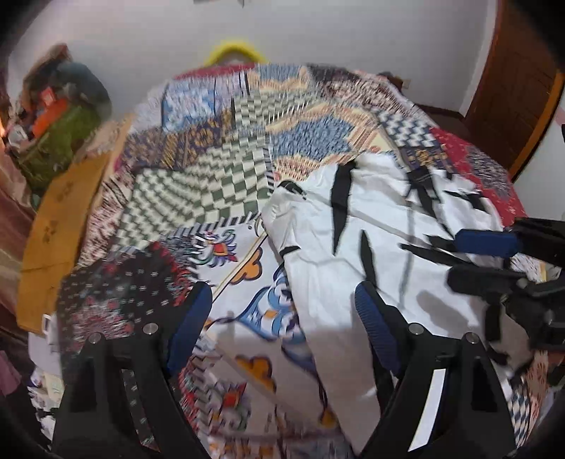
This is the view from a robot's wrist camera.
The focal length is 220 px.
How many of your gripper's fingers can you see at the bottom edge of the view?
Two fingers
The quilt at x=219, y=165 is how far from the camera (cm)?
29.8cm
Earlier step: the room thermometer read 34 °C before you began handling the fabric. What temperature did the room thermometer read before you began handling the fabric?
34 °C
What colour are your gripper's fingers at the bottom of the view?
Your gripper's fingers are black.
If I'm looking through this camera, how far away is the point at x=304, y=88 (cm)?
45.6cm
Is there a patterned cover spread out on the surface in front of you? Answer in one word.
Yes
